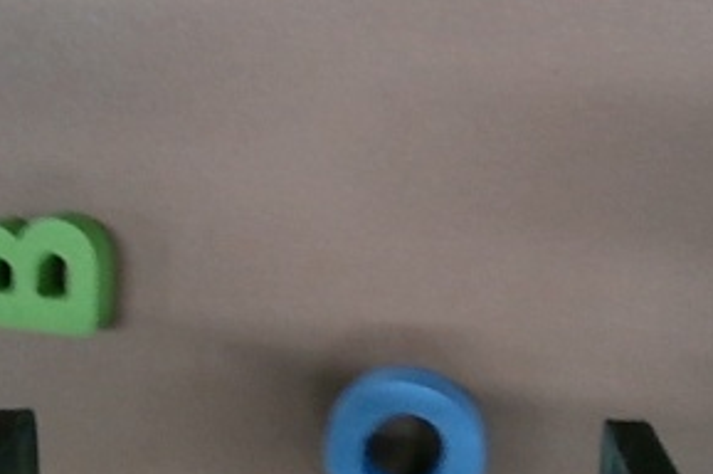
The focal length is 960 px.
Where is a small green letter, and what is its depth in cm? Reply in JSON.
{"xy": [30, 275], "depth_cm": 20.3}
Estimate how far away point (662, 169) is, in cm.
19.2
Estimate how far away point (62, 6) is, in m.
0.200
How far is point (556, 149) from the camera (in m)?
0.193
